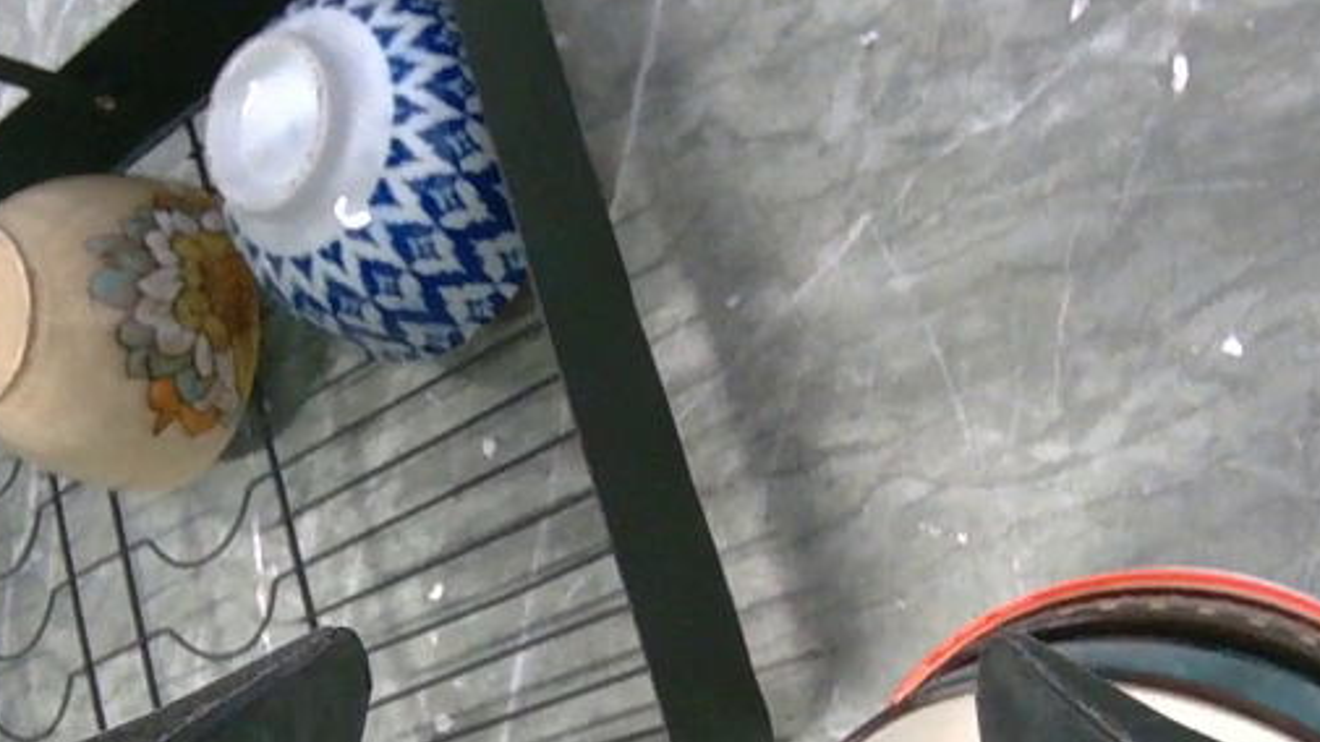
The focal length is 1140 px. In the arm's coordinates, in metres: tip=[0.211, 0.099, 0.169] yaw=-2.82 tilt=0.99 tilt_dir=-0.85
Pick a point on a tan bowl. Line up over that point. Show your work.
Tan bowl: pixel (95, 296)
Spot straight below the gripper: (1018, 587)
Error right in the picture ≈ -0.266 m
Error up in the picture ≈ 0.088 m
Picture right, in the arm's axes = (cos(yaw), sin(yaw)) = (cos(-2.82), sin(-2.82)) = (-0.949, -0.316)
Picture up, in the arm's axes = (-sin(yaw), cos(yaw)) = (0.316, -0.949)
Move = error right × picture right + error up × picture up = -0.266 × (-0.949, -0.316) + 0.088 × (0.316, -0.949) = (0.280, 0.001) m
Goal = tip + move = (0.211, 0.099) + (0.280, 0.001) = (0.491, 0.100) m
Distance to move = √(0.280² + 0.001²) = 0.280 m
Already lined up (within 0.02 m)? 0.280 ≥ 0.02, so no
